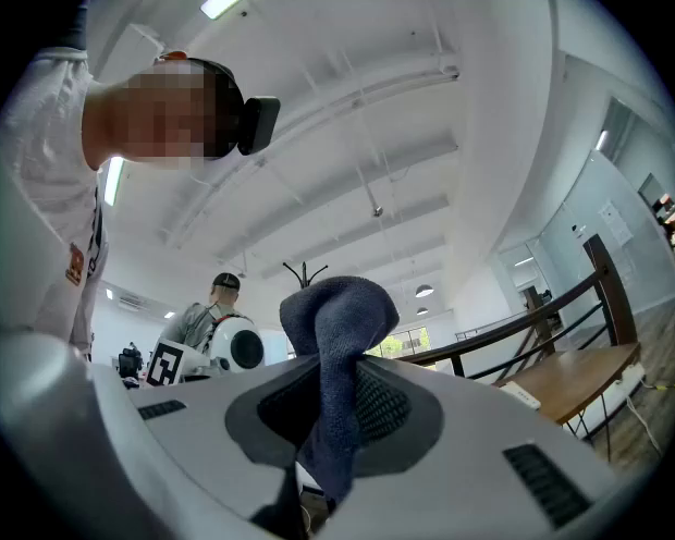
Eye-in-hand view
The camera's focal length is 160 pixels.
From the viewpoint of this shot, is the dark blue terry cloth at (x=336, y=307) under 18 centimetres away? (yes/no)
Yes.

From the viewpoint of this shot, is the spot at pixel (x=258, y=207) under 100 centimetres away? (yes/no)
No.

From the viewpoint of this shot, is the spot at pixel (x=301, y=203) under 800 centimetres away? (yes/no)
Yes.

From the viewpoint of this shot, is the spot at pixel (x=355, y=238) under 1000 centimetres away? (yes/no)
Yes.

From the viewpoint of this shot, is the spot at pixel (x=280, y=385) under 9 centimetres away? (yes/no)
Yes.

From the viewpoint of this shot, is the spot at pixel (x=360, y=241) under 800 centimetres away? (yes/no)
Yes.

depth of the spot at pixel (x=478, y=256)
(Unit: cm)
337

